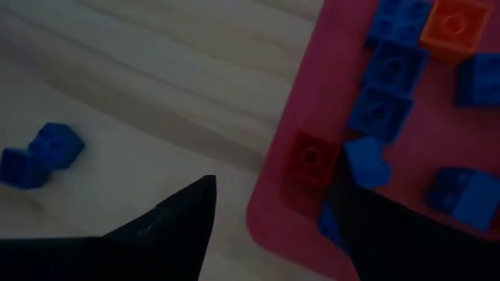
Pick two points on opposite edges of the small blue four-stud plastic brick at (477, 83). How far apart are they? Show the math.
Physical size: about 3.3 cm
Edge pixels: (477, 54), (477, 105)
Size in pixels = 105 - 54 = 51 px
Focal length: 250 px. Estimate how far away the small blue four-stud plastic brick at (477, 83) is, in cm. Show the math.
Depth = focal length * physical size / size in pixels = 250 * 3.3 / 51 = 16.2 cm
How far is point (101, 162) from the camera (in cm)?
23.8
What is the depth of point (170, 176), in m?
0.224
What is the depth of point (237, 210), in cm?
21.1
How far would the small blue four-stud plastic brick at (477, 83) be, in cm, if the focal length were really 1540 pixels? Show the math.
Depth = focal length * physical size / size in pixels = 1540 * 3.3 / 51 = 99.6 cm
